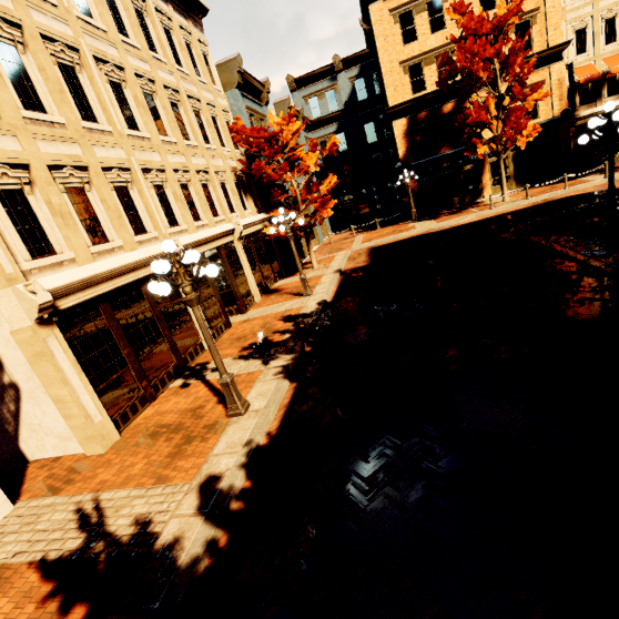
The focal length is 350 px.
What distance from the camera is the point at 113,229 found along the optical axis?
9607 mm

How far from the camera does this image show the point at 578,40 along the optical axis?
22805 millimetres

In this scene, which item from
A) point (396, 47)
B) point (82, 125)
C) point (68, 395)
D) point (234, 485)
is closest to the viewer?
point (234, 485)

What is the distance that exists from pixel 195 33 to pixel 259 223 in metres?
8.81

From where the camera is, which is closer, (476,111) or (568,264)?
(568,264)

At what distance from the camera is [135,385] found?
29.7 feet

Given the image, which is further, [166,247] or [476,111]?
[476,111]

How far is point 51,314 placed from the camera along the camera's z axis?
23.6 ft

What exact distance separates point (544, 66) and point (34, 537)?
32.8 meters

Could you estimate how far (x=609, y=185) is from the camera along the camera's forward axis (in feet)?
32.6

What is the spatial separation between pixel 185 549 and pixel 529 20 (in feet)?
105

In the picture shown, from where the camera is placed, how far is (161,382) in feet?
32.4

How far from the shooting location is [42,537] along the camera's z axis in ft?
18.4

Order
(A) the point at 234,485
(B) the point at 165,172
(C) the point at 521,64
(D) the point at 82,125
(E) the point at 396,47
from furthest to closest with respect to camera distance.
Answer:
(E) the point at 396,47 > (C) the point at 521,64 > (B) the point at 165,172 > (D) the point at 82,125 > (A) the point at 234,485

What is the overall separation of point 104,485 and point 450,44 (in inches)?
1173

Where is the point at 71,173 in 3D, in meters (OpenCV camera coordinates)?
(-5.61, -3.19, 8.65)

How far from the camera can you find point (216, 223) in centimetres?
1512

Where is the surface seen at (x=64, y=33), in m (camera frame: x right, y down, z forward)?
(-6.17, -6.94, 9.37)

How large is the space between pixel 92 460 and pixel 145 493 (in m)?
2.45

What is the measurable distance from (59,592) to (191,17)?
21129 millimetres

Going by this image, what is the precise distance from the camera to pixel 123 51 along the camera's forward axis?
37.8ft

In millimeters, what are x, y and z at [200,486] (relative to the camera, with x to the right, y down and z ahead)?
(-1731, 2812, 5578)

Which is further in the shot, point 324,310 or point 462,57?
point 462,57
